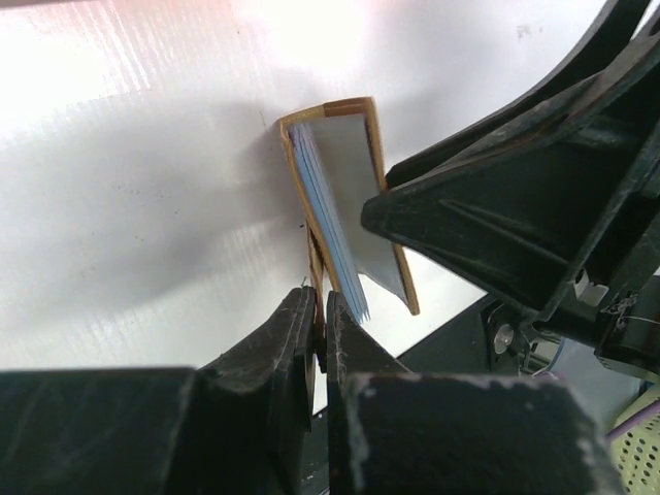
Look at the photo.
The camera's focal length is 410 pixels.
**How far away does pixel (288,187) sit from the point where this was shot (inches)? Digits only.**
9

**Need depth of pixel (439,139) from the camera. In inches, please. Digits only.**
11

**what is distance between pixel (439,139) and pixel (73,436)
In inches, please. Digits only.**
11

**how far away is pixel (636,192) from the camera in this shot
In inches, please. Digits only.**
4

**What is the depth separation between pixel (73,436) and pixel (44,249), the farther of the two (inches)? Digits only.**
6

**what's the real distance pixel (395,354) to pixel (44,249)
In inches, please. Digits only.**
9

